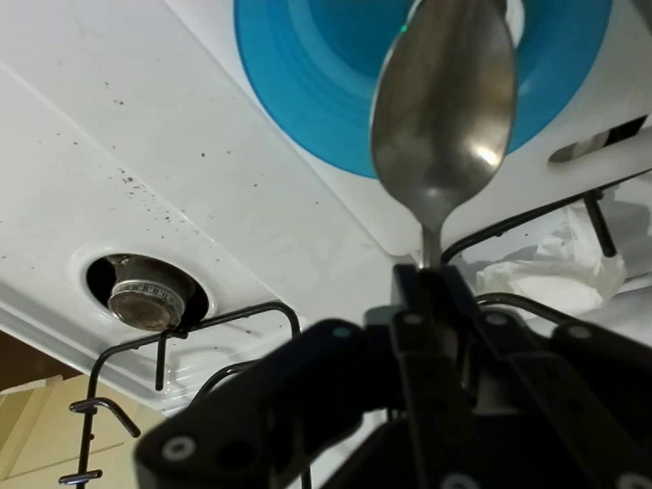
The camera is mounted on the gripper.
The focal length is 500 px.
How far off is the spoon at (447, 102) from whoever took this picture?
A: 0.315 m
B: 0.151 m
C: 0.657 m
B
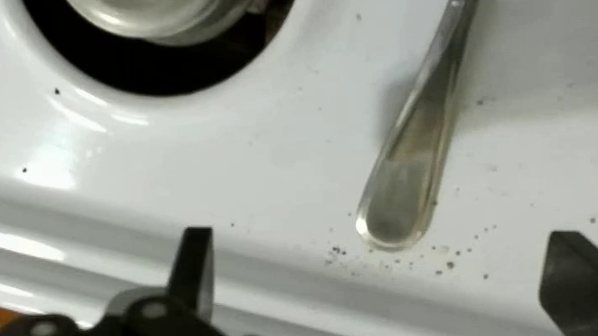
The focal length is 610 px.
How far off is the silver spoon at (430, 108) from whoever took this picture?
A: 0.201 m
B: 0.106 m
A
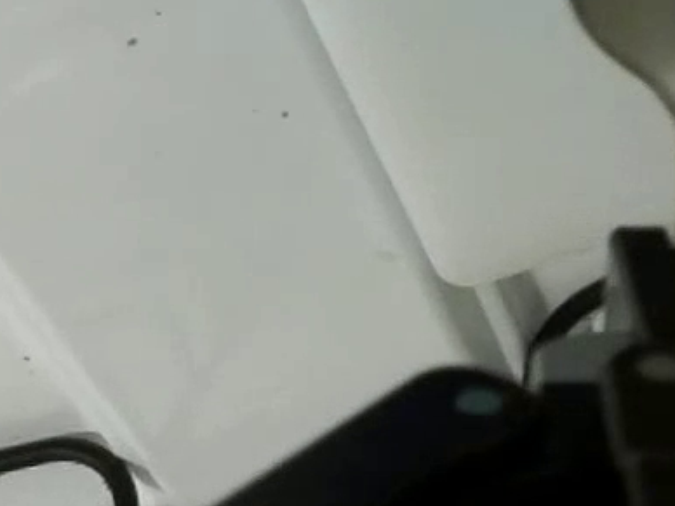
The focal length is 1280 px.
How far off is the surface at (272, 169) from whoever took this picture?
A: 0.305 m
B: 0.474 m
A
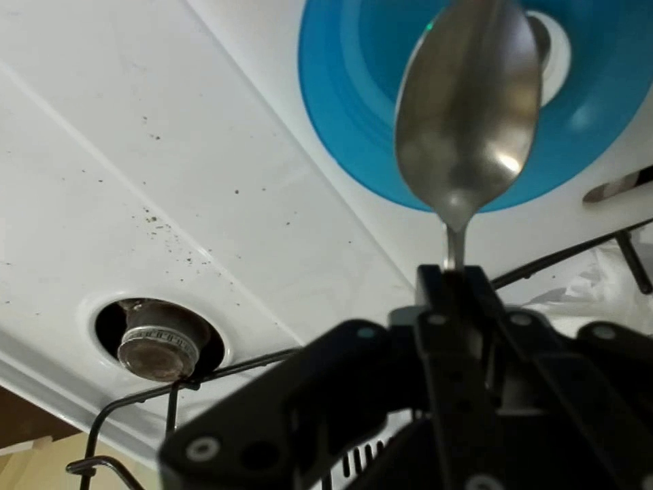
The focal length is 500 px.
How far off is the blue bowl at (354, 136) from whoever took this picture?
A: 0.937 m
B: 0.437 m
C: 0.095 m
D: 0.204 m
D
